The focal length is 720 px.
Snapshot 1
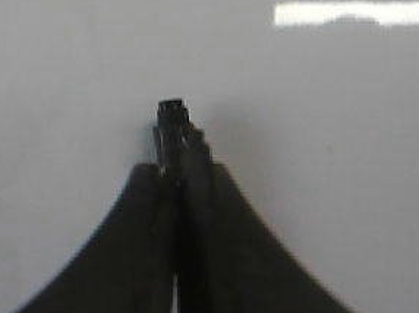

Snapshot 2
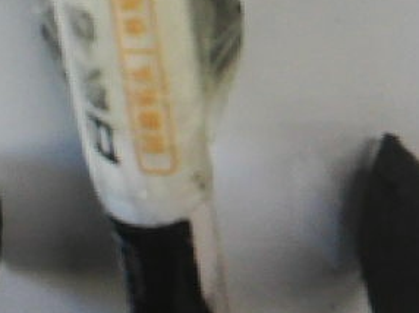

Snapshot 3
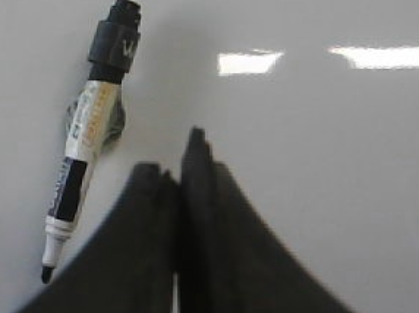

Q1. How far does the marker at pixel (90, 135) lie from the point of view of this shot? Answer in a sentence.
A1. From the viewpoint of this photo, the marker at pixel (90, 135) is 34.7 cm away.

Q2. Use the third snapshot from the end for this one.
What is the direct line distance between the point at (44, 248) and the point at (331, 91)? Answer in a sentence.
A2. The distance from the point at (44, 248) to the point at (331, 91) is 17.5 cm.

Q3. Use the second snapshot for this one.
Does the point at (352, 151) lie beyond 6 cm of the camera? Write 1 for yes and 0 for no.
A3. 1

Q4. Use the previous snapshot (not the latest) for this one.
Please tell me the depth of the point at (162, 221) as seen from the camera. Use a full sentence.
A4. The distance from the camera to the point at (162, 221) comes out to 10.0 cm.

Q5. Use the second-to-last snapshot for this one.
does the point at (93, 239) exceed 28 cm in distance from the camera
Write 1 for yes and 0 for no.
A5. 0

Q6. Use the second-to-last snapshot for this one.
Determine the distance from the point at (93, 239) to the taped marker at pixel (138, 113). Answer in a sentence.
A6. The estimated distance from the taped marker at pixel (138, 113) to the point at (93, 239) is 4.9 cm.

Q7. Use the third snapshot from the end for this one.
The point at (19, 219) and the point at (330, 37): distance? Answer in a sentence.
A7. Measured in 3D, the distance from the point at (19, 219) to the point at (330, 37) is 19.4 cm.

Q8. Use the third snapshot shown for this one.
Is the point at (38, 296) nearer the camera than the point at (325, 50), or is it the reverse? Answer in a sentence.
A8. Out of the point at (38, 296) and the point at (325, 50), closest to the camera is the point at (38, 296).

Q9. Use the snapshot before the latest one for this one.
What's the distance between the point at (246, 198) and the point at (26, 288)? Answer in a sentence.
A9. The 3D distance between the point at (246, 198) and the point at (26, 288) comes to 4.5 cm.

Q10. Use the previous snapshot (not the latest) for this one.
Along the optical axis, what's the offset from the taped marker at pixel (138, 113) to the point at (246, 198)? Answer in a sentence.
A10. The depth of the point at (246, 198) exceeds that of the taped marker at pixel (138, 113) by 3.9 cm.

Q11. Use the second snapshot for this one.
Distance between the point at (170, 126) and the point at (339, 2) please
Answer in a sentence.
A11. The Euclidean distance from the point at (170, 126) to the point at (339, 2) measures 3.7 cm.

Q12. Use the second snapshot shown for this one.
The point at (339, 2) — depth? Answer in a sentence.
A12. The picture puts the point at (339, 2) at a depth of 11.1 cm.

